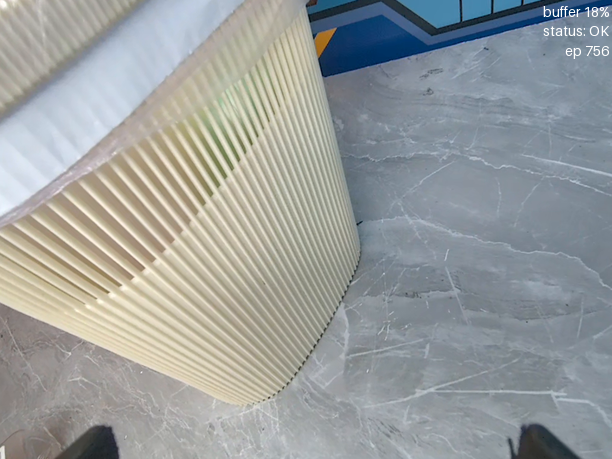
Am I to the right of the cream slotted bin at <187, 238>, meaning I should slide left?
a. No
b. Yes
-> b. Yes
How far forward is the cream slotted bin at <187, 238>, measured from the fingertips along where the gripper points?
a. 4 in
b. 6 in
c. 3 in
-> a. 4 in
